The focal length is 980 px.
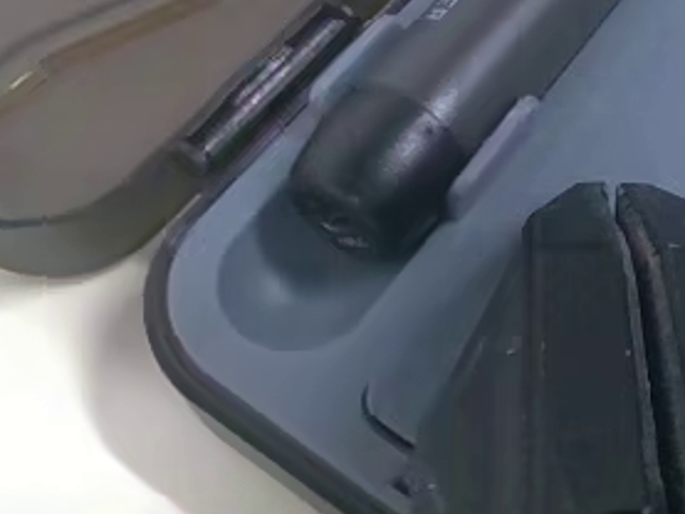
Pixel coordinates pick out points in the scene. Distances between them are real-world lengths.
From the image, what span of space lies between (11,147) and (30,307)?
20 mm

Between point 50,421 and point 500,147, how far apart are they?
5.8 centimetres

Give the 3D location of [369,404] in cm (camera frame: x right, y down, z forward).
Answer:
(0.3, 1.4, 9.6)

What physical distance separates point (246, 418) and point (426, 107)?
35 millimetres

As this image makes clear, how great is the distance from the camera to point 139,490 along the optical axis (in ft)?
0.37

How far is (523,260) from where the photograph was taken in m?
0.08

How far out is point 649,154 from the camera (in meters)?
0.11

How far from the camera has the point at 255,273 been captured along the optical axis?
0.10m

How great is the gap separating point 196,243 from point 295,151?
0.01m

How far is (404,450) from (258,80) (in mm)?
49

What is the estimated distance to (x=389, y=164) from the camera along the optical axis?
99 mm

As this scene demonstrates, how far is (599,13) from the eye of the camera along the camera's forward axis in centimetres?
11.2

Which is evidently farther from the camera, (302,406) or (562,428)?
(302,406)

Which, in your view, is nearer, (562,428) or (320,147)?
(562,428)

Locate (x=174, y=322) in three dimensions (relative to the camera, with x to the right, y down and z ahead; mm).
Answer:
(-16, 6, 103)

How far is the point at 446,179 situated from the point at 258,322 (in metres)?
0.02

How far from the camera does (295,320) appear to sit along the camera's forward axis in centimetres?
10.1

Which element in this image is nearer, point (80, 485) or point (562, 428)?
point (562, 428)

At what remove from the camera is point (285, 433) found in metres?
0.10

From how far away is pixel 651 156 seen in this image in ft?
0.35

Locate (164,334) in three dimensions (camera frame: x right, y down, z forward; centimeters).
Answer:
(-1.7, 0.7, 10.3)
